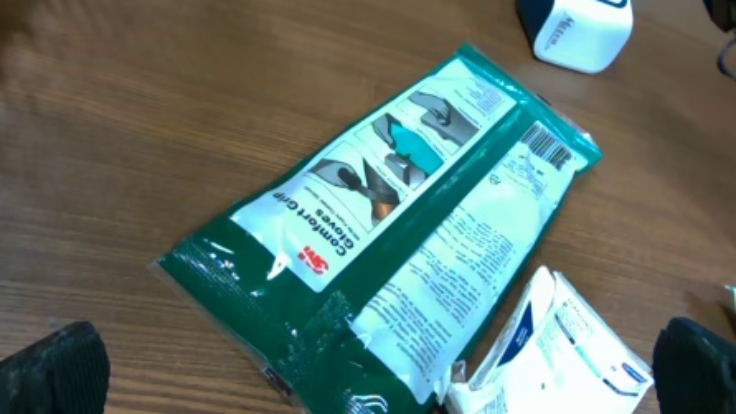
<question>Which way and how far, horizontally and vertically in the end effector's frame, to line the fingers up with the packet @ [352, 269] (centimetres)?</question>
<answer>Left 1.5 cm, down 9.6 cm</answer>
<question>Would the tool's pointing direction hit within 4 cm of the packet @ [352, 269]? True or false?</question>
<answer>False</answer>
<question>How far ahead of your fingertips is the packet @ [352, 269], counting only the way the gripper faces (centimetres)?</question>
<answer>14.9 cm</answer>
